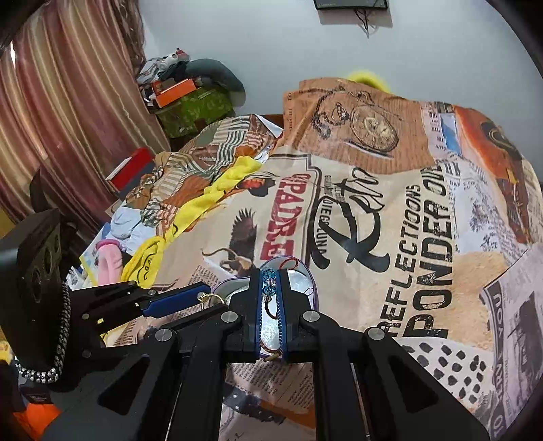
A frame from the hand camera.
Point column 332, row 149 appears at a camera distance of forty-one centimetres.
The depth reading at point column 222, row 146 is eighty-six centimetres.
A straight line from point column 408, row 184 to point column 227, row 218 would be twenty-six centimetres long.
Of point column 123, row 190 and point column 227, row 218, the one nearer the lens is point column 227, row 218.
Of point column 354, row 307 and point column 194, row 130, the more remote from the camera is point column 194, row 130.
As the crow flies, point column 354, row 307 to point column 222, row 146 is eighty-five centimetres.
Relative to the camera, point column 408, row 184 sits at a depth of twenty-five centimetres.
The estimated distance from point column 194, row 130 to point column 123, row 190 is sixty-nine centimetres.
